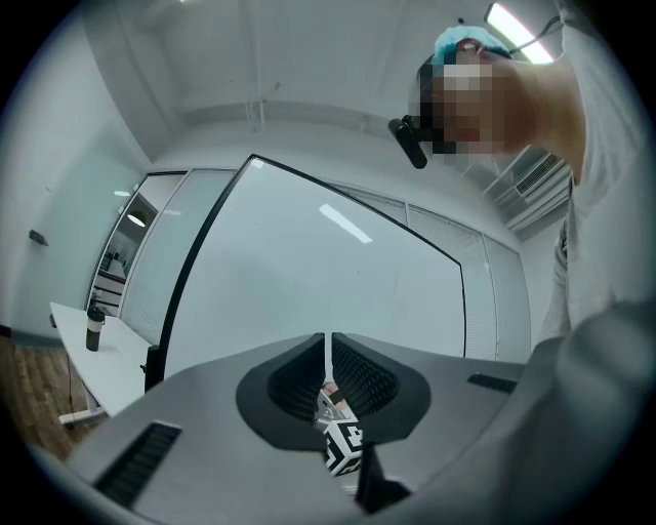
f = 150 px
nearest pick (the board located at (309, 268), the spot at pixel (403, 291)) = board located at (309, 268)
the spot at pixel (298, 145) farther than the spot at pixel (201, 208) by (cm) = 36.5
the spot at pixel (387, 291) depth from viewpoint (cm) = 47.2
